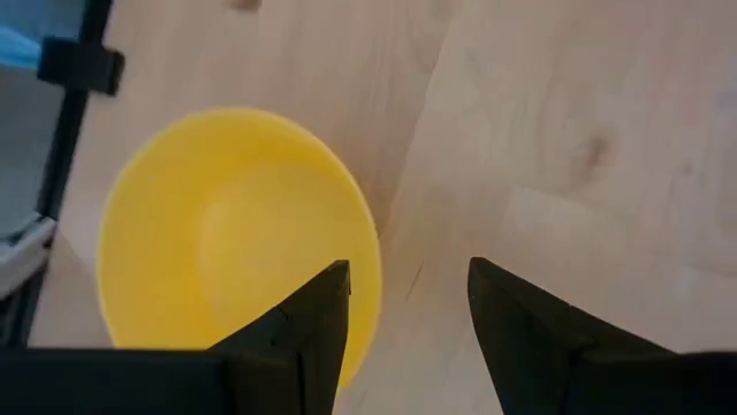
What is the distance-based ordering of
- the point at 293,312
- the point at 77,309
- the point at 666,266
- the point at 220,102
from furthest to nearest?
the point at 77,309, the point at 220,102, the point at 666,266, the point at 293,312

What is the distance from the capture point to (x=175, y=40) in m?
0.193

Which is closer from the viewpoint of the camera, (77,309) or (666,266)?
(666,266)

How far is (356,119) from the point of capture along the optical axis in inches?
6.60

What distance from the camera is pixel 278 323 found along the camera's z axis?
0.066 meters

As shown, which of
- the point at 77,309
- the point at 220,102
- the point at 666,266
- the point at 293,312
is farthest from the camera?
the point at 77,309

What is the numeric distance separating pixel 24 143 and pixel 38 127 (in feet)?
0.046

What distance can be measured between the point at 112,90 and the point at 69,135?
0.039m

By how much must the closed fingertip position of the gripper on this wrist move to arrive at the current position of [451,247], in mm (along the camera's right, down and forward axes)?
(24, -3, 48)

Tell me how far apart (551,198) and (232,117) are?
0.126 m

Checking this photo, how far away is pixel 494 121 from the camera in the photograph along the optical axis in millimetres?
153

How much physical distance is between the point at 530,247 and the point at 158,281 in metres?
0.158

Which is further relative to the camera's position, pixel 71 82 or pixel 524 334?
pixel 71 82

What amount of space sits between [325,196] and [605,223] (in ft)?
0.377

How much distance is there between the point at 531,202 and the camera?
0.149 metres

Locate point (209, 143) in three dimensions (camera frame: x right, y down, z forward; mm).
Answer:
(-65, -27, 151)

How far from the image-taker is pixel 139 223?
15.5 centimetres

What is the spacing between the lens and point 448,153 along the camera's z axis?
157 mm

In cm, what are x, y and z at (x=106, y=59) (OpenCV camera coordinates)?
(-14.2, -8.1, 19.8)

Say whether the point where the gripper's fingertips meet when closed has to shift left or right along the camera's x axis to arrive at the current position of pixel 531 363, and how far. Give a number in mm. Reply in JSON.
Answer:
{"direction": "right", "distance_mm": 21}

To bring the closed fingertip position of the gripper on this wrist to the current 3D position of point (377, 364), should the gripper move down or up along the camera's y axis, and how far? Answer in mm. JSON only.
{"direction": "down", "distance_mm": 50}

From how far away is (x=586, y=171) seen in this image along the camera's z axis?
0.472ft

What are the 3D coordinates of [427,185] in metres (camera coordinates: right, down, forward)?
(0.025, -0.011, 0.160)

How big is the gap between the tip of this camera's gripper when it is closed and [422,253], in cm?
5.2

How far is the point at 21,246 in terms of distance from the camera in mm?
201

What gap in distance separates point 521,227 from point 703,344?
7.5 centimetres
